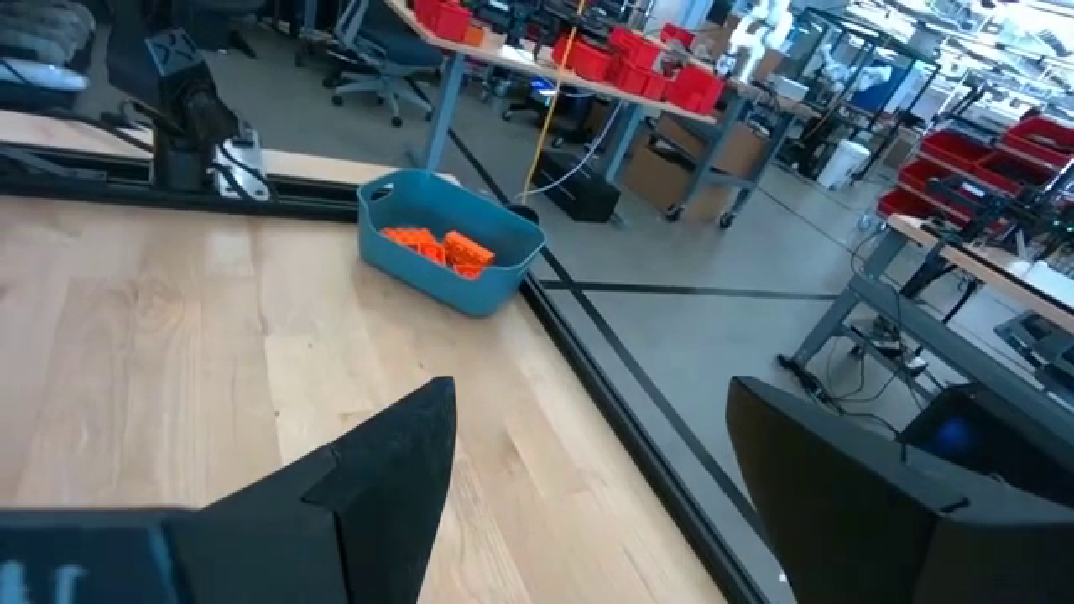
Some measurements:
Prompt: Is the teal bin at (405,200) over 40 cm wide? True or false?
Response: False

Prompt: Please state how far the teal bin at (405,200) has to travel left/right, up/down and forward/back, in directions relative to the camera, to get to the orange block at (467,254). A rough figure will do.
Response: Right: 8 cm, down: 7 cm, back: 3 cm

